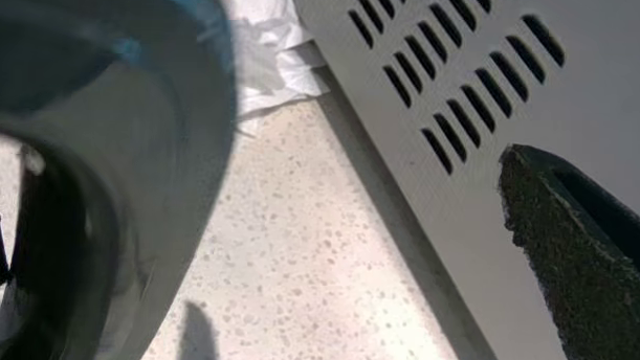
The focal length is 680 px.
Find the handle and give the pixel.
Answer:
(114, 163)

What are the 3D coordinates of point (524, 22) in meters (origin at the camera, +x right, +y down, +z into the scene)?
(0.075, -0.059, 0.272)

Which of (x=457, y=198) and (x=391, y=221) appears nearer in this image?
(x=457, y=198)

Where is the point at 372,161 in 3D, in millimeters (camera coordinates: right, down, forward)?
(26, -10, 374)

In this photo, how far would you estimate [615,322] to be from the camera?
95 millimetres

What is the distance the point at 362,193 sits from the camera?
35.7 cm

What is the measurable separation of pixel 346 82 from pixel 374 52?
0.082 ft

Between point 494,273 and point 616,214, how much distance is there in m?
0.20

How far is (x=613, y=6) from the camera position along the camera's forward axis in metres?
0.25

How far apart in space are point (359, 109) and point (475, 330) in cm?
12.1

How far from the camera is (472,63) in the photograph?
292 mm

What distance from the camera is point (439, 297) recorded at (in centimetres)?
34.2

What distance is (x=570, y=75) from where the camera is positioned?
0.858 feet

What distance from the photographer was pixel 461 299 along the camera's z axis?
0.35m

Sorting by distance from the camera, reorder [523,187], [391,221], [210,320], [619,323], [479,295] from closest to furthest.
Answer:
[619,323]
[523,187]
[210,320]
[479,295]
[391,221]

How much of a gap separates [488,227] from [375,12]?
11.3 centimetres

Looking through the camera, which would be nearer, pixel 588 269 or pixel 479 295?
pixel 588 269

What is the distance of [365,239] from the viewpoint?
33.9 centimetres
